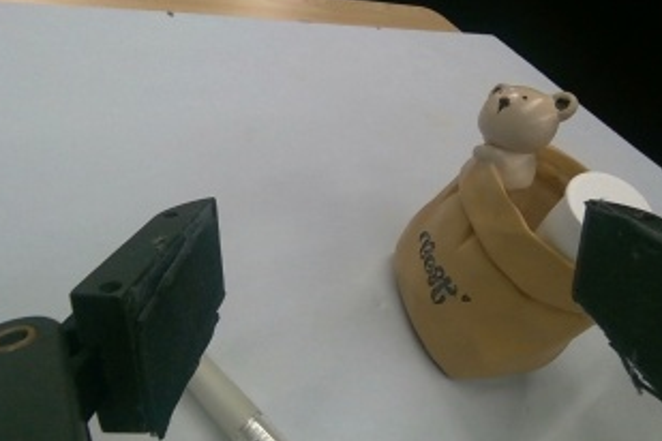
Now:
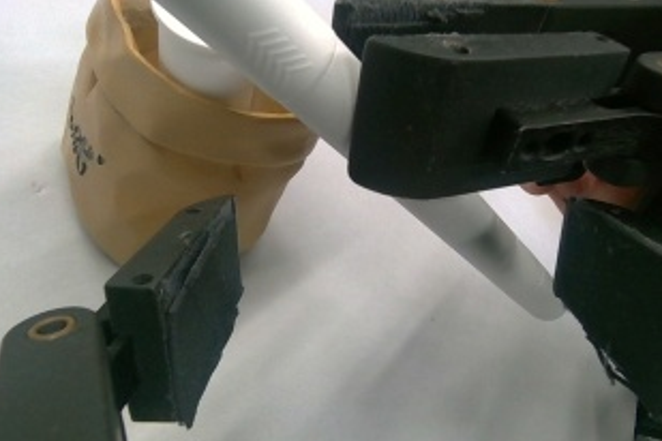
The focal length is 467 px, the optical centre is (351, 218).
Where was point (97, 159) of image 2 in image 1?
[461, 297]
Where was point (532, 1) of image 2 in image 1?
moved
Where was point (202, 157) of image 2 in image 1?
[563, 309]
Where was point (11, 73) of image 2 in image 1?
[342, 203]
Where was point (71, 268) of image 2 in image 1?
[412, 375]
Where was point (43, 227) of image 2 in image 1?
[388, 337]
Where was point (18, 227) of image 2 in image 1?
[373, 337]
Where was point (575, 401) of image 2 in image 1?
out of view
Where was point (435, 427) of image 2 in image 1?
out of view
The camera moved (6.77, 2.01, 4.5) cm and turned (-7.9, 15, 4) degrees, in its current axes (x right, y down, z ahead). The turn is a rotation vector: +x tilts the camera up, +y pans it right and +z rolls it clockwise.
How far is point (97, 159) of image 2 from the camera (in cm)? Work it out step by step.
Match in image 1: (461, 297)
Lens distortion: small
With the camera's turn undone = (461, 297) rotated by (7.9, -15, -4) degrees = (339, 227)
Disparity in x = 339 - 97 = 242 px
Pixels from centre = 339 - 351 = -12 px
Depth = (focal length · move right - pixels from centre · move ahead) / disparity = (467 · 6.77 - (-12) · 4.5) / 242 = (3161.59 - (-54)) / 242 = 3215.59 / 242 = 13.3 cm
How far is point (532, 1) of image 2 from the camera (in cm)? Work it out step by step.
Match in image 1: it moved, so can't triangulate
Depth ≈ 7.6 cm
